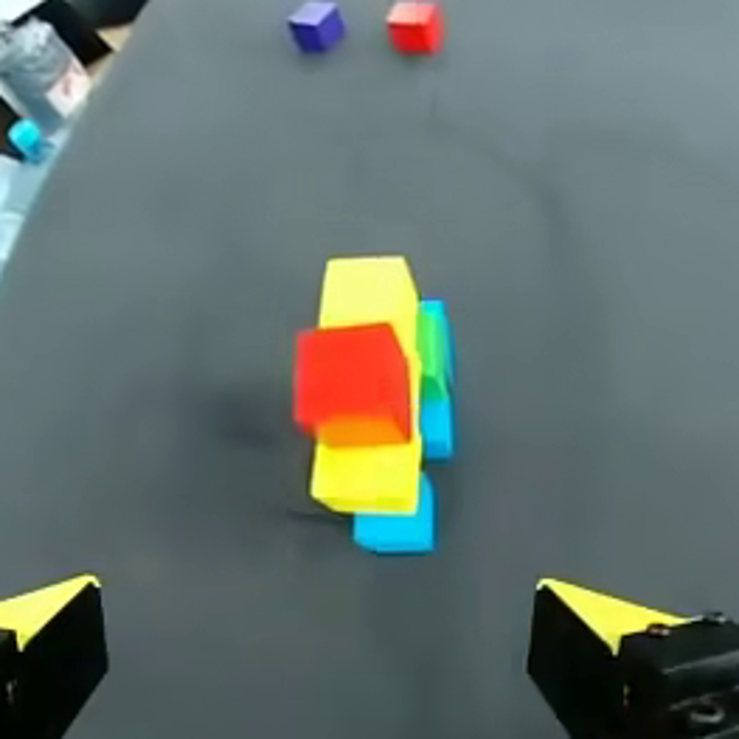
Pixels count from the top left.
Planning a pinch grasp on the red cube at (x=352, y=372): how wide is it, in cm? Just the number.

3.3

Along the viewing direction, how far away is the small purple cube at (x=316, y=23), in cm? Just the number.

40.2

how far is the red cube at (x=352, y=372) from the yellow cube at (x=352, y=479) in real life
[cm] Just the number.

4.0

